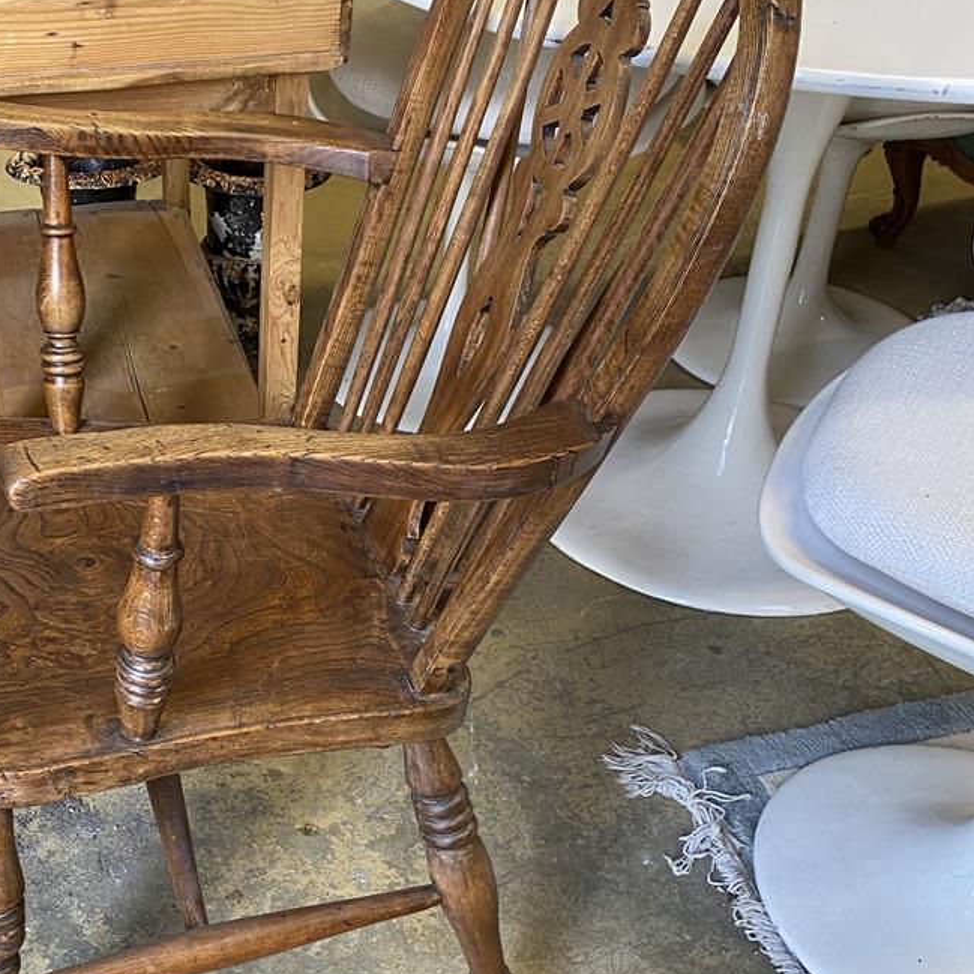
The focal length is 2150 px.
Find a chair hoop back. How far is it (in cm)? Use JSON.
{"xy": [580, 174], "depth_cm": 164.5}
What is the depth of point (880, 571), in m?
1.61
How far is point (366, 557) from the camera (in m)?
1.84
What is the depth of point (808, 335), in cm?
305.1
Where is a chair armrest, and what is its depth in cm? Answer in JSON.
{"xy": [303, 464], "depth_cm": 147.4}
